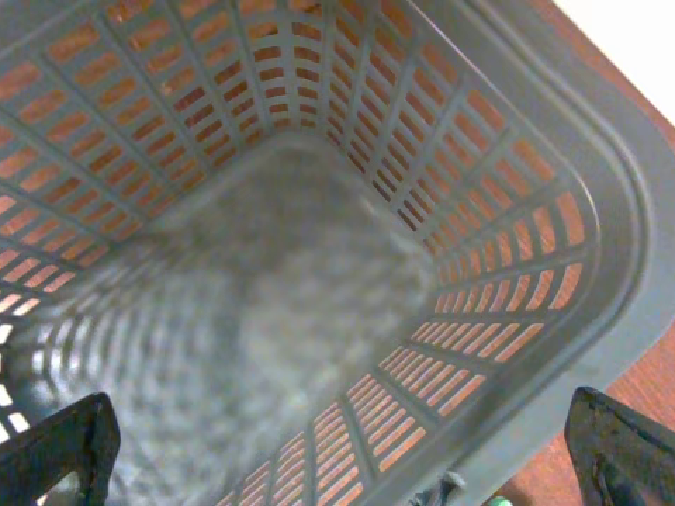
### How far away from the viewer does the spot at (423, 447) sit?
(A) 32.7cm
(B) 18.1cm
B

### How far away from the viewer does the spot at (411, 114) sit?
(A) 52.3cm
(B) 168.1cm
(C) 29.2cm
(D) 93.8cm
C

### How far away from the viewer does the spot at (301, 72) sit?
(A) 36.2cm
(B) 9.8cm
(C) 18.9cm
A

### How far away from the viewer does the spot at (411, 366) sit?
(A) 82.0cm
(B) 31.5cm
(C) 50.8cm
B

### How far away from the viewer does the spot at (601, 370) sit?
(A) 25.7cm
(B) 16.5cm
B

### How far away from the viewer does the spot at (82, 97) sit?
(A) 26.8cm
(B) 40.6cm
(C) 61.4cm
A

